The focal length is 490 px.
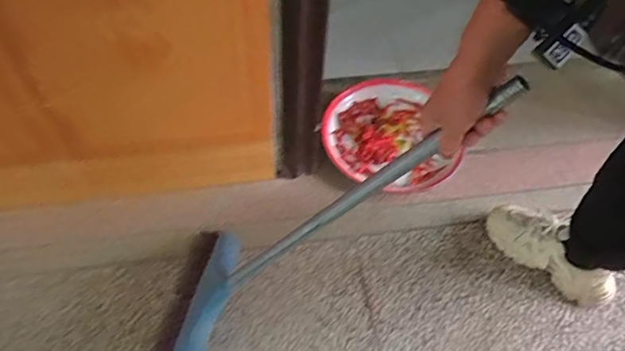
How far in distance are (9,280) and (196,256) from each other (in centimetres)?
39.6

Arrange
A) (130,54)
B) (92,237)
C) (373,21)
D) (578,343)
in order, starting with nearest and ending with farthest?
(130,54), (578,343), (92,237), (373,21)

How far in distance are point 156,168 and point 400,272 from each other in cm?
55.2

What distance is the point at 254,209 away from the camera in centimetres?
110.0

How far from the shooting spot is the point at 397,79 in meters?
1.297

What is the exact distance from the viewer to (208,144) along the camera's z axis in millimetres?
1031

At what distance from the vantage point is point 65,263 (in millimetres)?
1018

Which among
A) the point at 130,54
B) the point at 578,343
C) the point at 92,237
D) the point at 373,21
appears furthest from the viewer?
the point at 373,21

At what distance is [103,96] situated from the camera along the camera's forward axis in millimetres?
824

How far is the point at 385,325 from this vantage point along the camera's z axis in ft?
3.115

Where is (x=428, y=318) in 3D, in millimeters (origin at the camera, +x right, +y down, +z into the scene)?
(230, 281, 962)

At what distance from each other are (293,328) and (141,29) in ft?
1.964

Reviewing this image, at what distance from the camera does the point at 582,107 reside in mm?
1285

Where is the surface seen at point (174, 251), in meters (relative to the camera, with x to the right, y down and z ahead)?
(-0.294, 0.162, 1.040)

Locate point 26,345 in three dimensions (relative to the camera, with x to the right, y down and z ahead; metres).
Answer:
(-0.542, 0.323, 0.924)

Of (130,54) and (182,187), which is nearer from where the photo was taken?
(130,54)

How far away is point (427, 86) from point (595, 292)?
0.624 m

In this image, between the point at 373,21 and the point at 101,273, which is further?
the point at 373,21

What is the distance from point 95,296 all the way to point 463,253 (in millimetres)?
768

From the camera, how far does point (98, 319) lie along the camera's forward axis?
3.145ft

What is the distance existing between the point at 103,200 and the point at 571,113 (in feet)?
3.876

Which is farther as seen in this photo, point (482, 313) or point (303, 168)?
point (303, 168)

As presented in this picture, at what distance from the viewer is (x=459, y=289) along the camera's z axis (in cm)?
99.9
